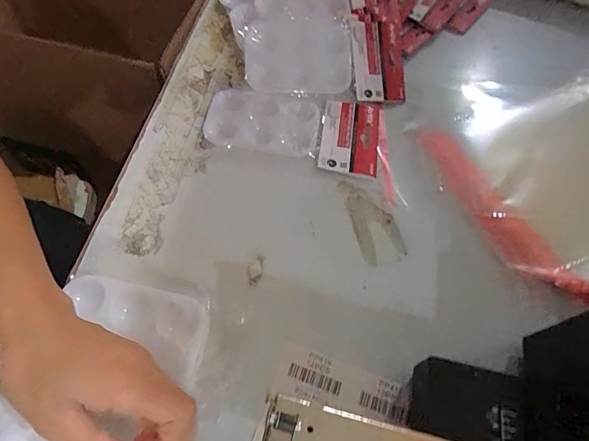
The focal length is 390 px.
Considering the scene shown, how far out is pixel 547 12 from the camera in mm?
583

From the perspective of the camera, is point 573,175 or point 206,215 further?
point 573,175

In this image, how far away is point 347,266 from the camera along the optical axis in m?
0.38

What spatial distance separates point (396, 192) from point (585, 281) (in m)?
0.18

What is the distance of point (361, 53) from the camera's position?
476mm

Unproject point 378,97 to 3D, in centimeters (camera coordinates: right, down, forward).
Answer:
(10.0, -14.7, 47.8)

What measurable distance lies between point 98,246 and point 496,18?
0.58 m

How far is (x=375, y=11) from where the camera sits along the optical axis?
517 millimetres

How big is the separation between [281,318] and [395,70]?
341 mm

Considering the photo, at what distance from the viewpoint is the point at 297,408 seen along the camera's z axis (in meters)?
0.20

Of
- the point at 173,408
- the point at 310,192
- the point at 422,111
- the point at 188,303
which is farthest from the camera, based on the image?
the point at 422,111

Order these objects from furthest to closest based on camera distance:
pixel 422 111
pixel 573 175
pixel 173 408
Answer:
pixel 573 175, pixel 422 111, pixel 173 408

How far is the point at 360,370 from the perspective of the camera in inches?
12.95

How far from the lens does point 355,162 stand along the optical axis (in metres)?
0.43

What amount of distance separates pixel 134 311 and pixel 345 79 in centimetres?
34.1

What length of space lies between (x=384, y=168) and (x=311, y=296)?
0.545ft

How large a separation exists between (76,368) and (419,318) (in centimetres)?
27.2

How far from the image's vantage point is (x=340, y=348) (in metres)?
0.34

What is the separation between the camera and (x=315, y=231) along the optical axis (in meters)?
0.39

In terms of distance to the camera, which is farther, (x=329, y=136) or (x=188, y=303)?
(x=329, y=136)

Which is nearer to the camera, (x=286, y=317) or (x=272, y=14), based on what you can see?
(x=286, y=317)

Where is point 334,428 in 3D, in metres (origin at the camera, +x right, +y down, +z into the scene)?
(0.021, 0.107, 0.204)

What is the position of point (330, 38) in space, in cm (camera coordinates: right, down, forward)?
(4.3, -22.0, 47.9)
